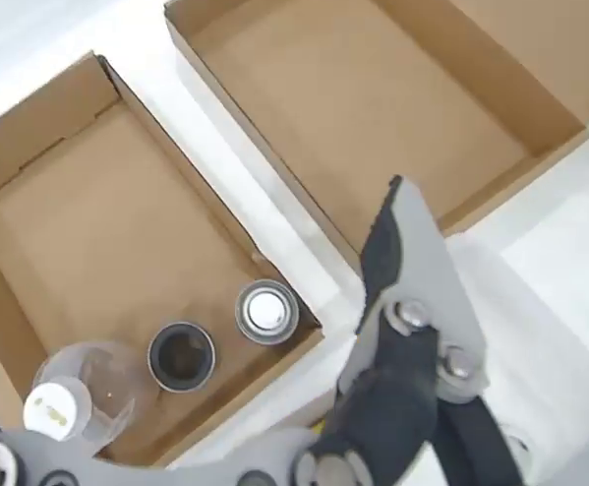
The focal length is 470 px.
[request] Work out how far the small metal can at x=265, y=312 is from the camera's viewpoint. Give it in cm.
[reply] about 33.6 cm
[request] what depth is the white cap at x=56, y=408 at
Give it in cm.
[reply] about 23.7 cm
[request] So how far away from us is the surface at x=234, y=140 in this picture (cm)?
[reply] about 46.3 cm
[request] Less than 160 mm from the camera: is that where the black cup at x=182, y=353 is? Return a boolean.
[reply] false
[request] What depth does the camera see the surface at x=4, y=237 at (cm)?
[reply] about 41.9 cm
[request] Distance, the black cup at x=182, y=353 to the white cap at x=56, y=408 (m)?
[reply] about 0.138 m
